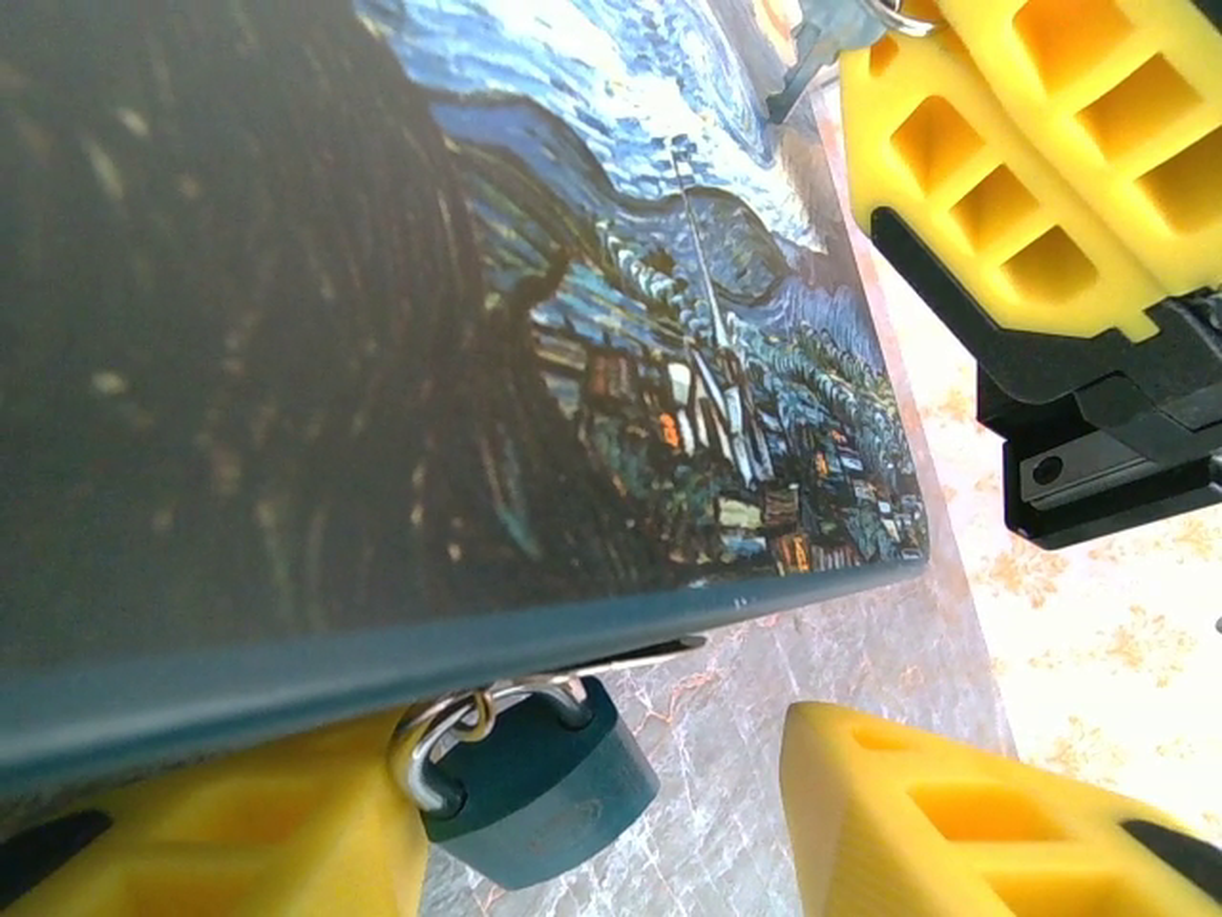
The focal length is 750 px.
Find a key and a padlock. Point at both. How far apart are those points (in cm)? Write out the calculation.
Key: pixel (829, 29), depth ≈ 9.6 cm
Padlock: pixel (527, 801), depth ≈ 8.6 cm
Offset across the image ≈ 10.2 cm
Depth offset = 9.6 − 8.6 = 1.0 cm
Straight-line distance = √(offset across the image² + depth offset²) = √(10.2² + 1.0²) = 10.2 cm
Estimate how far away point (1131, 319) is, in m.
0.099
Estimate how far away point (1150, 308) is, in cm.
9.6
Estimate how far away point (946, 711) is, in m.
0.393
